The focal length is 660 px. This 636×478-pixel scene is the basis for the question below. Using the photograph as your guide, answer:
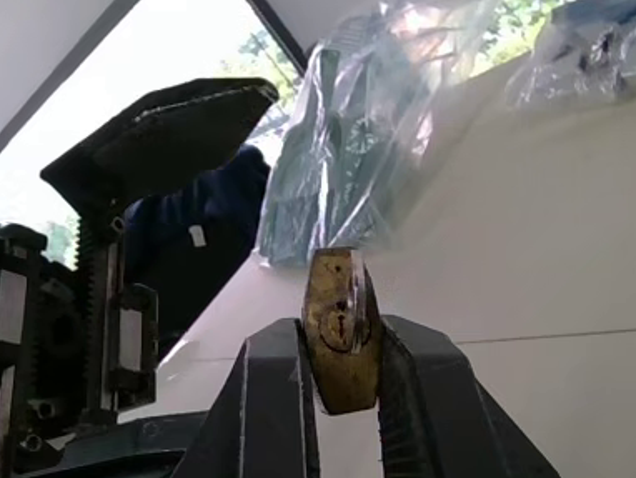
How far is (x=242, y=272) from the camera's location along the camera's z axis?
0.682m

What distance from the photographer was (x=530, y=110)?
1.603ft

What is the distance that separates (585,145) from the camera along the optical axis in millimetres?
412

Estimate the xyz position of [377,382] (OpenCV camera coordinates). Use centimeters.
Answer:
(0.9, 2.1, 9.5)

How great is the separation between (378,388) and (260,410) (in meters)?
0.029

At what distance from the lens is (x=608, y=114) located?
42.3 centimetres

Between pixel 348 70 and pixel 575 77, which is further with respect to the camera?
pixel 348 70

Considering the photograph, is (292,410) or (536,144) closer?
(292,410)

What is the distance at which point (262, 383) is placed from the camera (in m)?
0.074

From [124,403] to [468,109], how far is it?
0.447 m

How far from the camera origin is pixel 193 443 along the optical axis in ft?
0.217

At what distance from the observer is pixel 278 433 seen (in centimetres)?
6.6

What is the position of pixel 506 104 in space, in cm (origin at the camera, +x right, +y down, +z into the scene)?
(14.2, -10.1, 51.5)

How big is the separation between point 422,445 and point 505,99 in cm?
48.9

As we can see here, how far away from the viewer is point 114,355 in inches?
6.88

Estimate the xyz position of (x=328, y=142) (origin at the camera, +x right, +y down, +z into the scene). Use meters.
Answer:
(0.008, -0.079, 0.561)

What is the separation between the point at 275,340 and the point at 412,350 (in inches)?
0.70

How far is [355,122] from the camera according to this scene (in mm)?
567

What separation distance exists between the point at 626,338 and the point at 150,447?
0.673 feet

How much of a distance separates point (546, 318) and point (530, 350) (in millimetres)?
20

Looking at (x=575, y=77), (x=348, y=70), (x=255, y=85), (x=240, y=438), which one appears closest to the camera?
(x=240, y=438)

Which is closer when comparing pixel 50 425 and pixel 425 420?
pixel 425 420

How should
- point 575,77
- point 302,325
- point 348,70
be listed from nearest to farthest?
point 302,325 < point 575,77 < point 348,70
